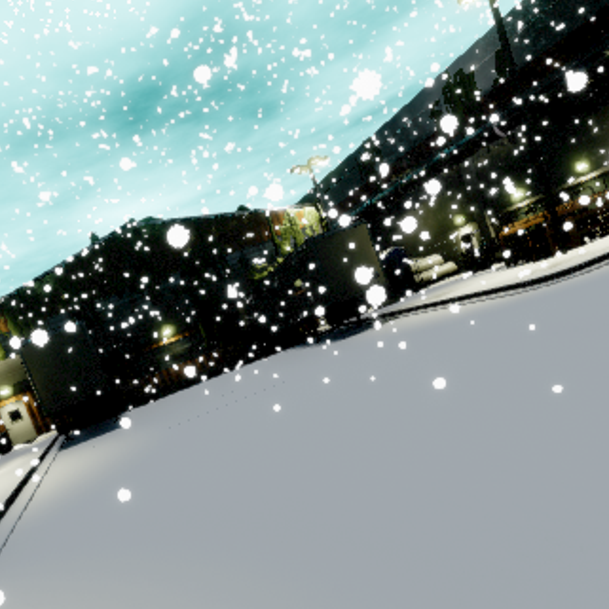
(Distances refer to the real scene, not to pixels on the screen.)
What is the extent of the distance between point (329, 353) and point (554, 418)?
15194mm

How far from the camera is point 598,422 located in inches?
230

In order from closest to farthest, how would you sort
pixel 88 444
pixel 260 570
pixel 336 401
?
pixel 260 570, pixel 336 401, pixel 88 444

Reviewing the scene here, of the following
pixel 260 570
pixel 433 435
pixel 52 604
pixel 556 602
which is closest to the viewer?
pixel 556 602

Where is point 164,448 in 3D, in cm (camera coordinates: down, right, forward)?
(328, -320, 1314)

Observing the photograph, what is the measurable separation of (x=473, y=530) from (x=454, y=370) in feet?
21.2

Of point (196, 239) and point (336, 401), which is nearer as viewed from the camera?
point (336, 401)

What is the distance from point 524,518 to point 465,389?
15.5 ft

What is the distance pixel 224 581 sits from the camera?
475 centimetres

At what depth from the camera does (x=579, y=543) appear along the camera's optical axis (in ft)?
12.3

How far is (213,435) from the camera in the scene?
12638mm

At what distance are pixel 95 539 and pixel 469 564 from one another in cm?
541

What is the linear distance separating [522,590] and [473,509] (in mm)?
1333

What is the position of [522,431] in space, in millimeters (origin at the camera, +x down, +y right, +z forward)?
(1320, 2157, 6255)

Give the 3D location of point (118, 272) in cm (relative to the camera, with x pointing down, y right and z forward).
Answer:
(-181, -1159, 3744)

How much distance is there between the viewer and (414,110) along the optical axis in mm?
41568

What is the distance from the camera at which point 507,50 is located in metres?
24.1

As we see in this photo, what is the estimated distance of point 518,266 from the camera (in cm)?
2652

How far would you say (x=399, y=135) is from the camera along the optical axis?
145ft

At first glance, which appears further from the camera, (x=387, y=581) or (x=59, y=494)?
(x=59, y=494)

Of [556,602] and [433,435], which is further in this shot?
[433,435]

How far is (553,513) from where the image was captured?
4.25 m

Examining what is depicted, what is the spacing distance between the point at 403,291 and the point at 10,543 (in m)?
31.1
